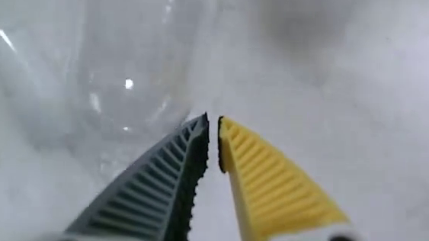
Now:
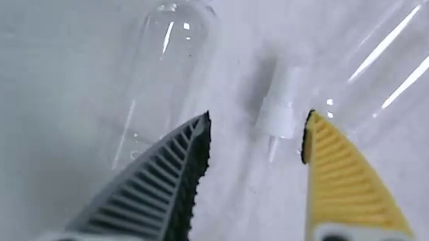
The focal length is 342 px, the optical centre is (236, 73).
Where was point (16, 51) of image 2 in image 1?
out of view
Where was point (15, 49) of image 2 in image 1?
out of view
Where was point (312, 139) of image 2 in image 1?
on the gripper
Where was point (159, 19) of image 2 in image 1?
out of view
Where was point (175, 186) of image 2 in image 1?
on the gripper
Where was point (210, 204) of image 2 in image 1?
out of view
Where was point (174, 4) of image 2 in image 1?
out of view
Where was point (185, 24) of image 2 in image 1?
out of view
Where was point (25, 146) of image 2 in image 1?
out of view
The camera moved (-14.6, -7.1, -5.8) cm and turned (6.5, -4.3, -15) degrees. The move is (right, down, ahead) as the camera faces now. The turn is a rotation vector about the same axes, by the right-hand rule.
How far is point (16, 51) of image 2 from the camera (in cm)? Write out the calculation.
Same point in image 1: out of view, so can't triangulate
Estimated depth ≈ 21.7 cm
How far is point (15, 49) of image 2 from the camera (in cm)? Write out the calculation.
Same point in image 1: out of view, so can't triangulate
Estimated depth ≈ 21.6 cm
